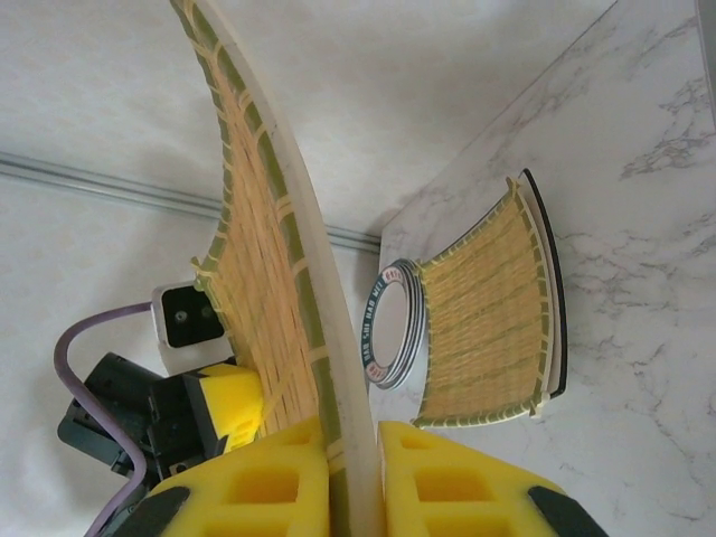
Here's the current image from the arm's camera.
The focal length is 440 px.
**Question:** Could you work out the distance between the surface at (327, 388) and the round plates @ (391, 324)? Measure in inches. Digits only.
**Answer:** 24.1

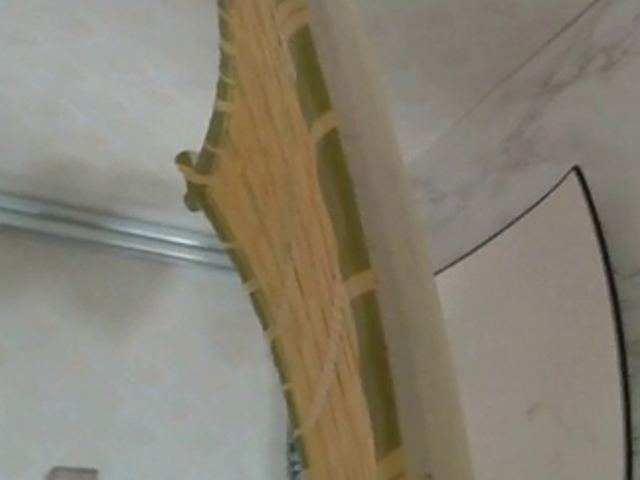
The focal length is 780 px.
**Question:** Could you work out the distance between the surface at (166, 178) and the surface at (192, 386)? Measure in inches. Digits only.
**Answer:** 9.4

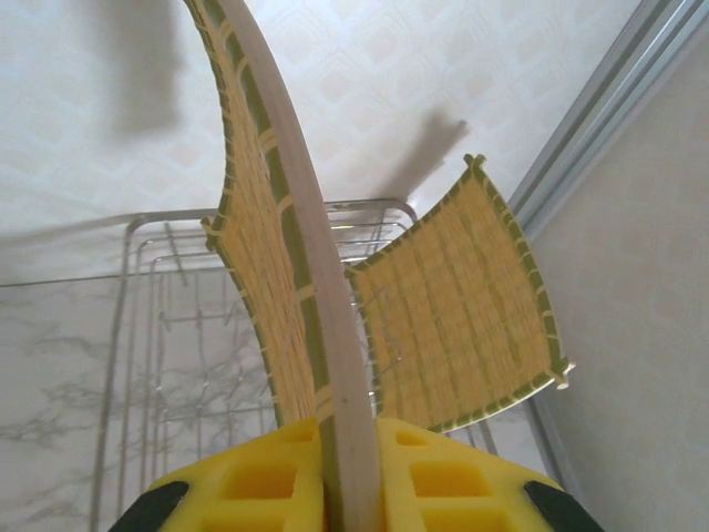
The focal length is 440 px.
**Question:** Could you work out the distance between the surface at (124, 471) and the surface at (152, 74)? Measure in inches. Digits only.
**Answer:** 14.2

